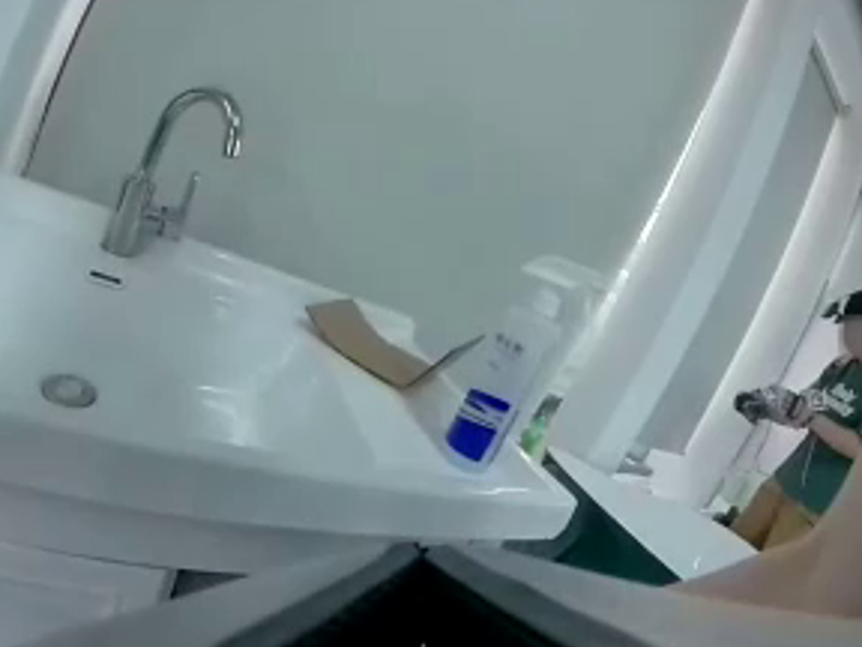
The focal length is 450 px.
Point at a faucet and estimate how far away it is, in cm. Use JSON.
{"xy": [136, 223], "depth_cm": 54.9}
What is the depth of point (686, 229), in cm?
125.7
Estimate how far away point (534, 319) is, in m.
0.452
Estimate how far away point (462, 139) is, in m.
0.968
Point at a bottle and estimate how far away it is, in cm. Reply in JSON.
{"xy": [516, 357], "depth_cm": 45.2}
